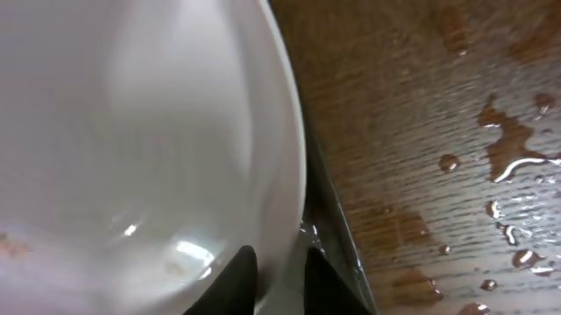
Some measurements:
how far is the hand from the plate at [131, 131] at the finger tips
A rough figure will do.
0.08m
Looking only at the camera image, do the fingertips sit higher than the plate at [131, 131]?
no
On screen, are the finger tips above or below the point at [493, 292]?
above
